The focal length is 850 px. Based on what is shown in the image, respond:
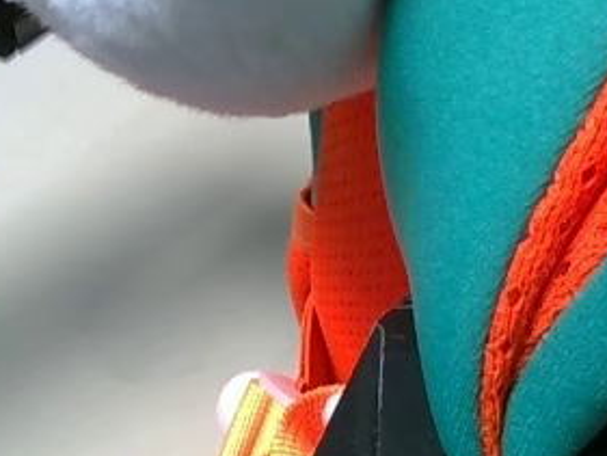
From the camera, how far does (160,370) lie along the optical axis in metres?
0.312

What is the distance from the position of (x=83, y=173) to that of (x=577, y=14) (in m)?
0.353

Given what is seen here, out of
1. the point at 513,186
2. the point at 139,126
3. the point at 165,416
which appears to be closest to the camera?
the point at 513,186

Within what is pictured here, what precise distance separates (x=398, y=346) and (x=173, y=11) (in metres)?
0.046

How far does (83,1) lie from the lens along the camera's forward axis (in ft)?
0.308

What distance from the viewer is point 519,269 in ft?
0.268

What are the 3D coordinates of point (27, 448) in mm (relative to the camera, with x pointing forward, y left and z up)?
(299, 93, -75)

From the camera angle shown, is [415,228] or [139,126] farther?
[139,126]

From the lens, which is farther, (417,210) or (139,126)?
(139,126)

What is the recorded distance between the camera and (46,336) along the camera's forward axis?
336 mm

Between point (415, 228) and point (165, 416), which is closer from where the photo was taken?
point (415, 228)

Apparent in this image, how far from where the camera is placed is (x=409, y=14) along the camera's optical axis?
0.090m

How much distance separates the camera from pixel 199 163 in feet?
1.300

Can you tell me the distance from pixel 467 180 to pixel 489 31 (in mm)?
15

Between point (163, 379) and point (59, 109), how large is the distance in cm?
19.4

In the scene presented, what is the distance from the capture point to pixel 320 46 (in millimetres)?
98

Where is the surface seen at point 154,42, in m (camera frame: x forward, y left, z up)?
(0.095, 0.016, 0.020)

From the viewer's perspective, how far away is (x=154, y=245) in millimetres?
362

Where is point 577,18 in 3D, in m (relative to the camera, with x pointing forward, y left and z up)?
(0.076, -0.025, 0.019)

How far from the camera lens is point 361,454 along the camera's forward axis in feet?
0.289

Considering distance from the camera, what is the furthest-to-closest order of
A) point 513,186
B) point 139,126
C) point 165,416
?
point 139,126 → point 165,416 → point 513,186

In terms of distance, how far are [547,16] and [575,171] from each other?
0.048ft
